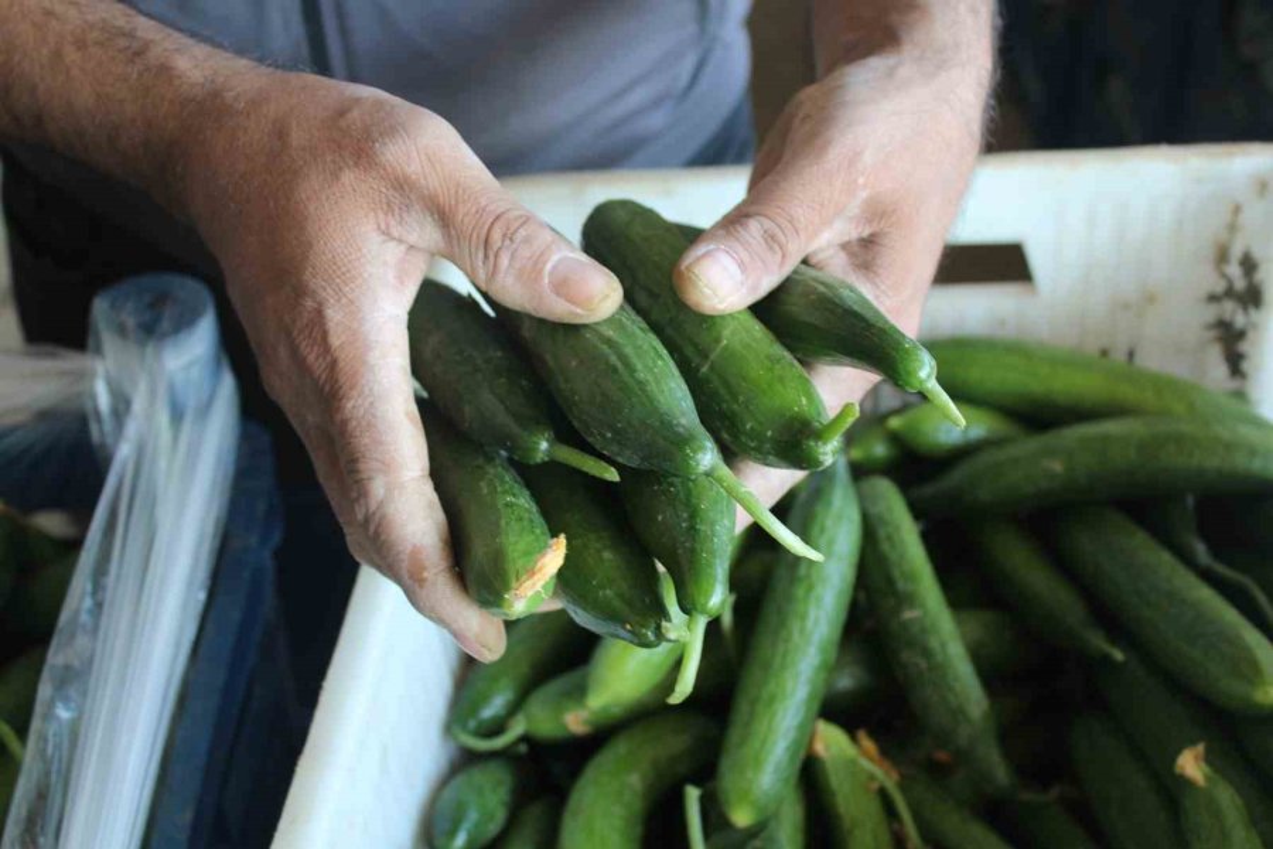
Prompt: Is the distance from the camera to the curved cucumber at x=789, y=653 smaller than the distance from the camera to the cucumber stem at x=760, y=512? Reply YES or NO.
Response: NO

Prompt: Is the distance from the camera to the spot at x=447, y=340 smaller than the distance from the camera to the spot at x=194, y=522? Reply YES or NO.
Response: YES

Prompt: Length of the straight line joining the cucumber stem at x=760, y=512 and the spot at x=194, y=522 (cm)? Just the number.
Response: 28.4

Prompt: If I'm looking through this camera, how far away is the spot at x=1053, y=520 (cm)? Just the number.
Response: 81.3

